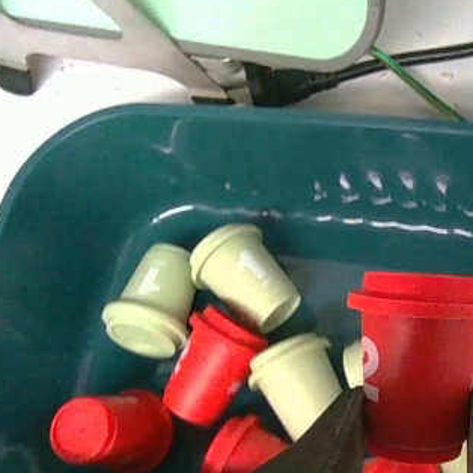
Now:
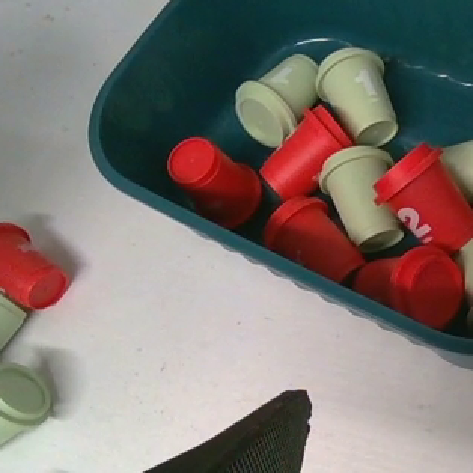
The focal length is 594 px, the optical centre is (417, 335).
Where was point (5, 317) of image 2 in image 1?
out of view
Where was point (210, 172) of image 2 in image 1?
[109, 435]
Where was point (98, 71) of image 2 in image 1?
out of view
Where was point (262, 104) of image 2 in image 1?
[142, 327]
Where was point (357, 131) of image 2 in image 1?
[261, 321]
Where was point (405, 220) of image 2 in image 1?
hidden
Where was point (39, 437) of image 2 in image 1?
out of view
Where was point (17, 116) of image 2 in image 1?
out of view
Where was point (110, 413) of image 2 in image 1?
out of view
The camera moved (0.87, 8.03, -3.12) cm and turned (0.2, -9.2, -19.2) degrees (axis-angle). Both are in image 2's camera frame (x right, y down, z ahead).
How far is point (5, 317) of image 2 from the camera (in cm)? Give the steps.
In image 1: out of view, so can't triangulate
Depth ~ 29.5 cm
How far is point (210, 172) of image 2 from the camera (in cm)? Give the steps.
In image 1: (109, 435)
Lens distortion: small
With the camera's turn undone = (109, 435) rotated by (-0.2, 9.2, 19.2) degrees = (206, 346)
Disparity in y = 346 - 172 = 174 px
Pixels from centre = 346 - 335 = 11 px
Depth = (focal length * move down - pixels from centre * move ahead) / disparity = (594 * 8.03 - 11 * (-3.12)) / 174 = (4769.82 - (-34.32)) / 174 = 4804.14 / 174 = 27.6 cm
